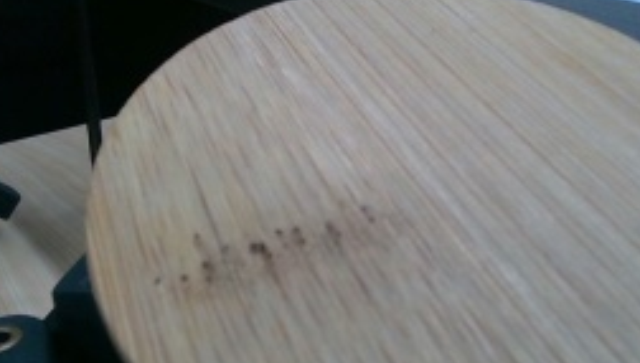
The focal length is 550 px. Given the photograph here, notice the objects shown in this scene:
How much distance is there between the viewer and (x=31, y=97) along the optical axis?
1289mm

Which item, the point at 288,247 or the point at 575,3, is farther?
the point at 575,3

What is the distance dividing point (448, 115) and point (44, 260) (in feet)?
1.333

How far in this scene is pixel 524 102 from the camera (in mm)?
73

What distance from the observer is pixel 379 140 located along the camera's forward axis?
68 millimetres

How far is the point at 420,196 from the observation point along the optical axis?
0.202 feet

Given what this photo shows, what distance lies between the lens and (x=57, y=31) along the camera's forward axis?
1266mm

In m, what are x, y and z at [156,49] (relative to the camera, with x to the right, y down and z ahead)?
(-0.424, -0.343, 1.449)

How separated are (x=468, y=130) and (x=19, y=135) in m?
1.440

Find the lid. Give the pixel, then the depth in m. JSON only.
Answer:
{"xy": [458, 227], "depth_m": 0.059}

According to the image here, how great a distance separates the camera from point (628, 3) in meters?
0.312

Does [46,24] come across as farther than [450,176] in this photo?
Yes

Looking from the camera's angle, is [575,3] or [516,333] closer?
[516,333]

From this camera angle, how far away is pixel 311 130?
0.070 metres

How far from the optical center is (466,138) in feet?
0.224

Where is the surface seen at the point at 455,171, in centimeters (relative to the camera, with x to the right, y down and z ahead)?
(1.6, -0.1, 6.4)
